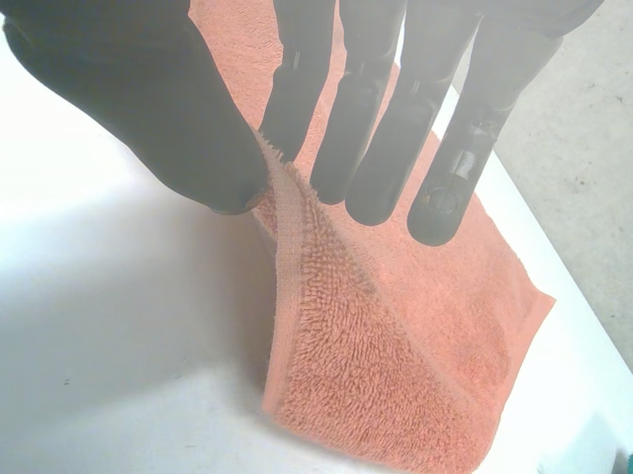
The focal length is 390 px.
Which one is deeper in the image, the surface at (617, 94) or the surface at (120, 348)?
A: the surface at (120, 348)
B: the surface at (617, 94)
B
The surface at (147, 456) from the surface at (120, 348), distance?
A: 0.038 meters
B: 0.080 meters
A
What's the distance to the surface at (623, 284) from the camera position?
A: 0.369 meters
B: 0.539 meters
B
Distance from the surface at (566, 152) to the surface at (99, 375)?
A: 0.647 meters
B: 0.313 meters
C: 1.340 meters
A
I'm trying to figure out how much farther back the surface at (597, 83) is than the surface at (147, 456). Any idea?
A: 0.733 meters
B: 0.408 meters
B
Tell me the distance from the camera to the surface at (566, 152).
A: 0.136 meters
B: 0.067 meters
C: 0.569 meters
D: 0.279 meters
C
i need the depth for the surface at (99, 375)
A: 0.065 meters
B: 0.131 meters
B
